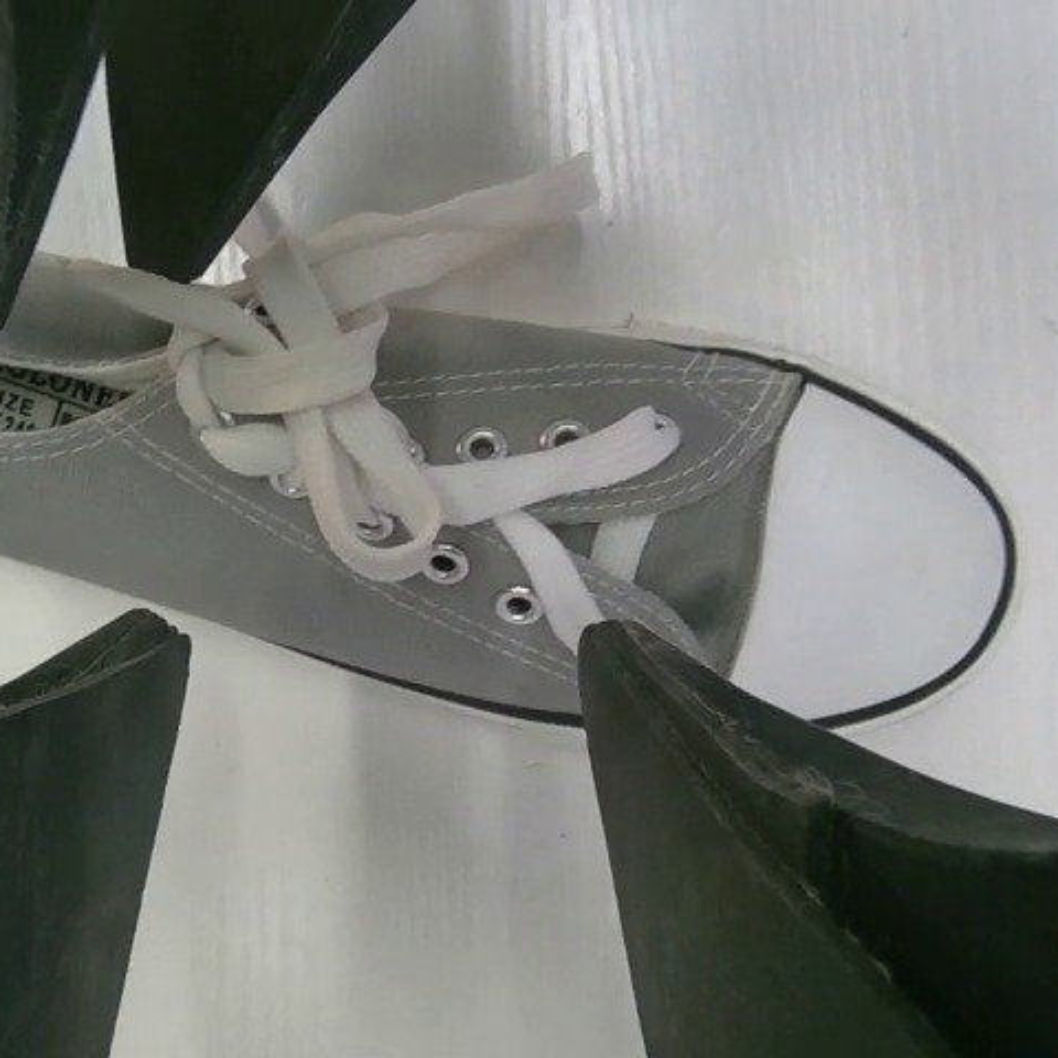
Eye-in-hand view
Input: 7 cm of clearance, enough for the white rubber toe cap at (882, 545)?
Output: yes
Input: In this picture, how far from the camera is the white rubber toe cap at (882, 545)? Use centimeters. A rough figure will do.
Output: ~17 cm
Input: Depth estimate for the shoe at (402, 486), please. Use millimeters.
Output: ~156 mm
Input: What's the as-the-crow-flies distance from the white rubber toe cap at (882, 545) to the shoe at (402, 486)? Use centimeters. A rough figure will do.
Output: ~9 cm
